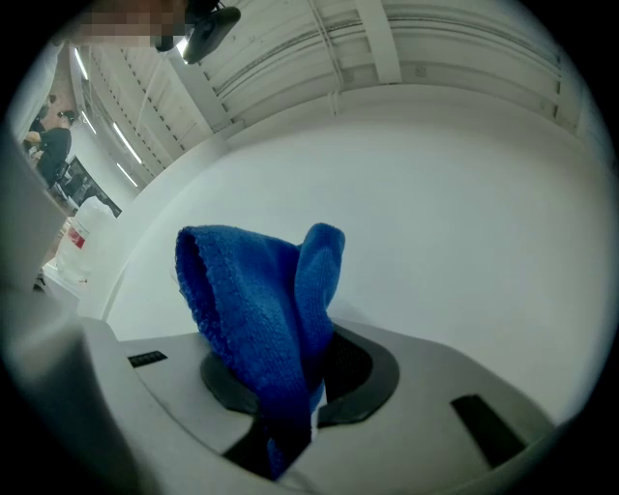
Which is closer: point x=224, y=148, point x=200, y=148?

point x=200, y=148

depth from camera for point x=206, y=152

108.2 centimetres

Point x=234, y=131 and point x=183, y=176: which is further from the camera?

point x=234, y=131

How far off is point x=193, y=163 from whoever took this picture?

102.7 centimetres

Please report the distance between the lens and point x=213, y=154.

113.7 centimetres

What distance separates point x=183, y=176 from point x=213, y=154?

36.6 centimetres

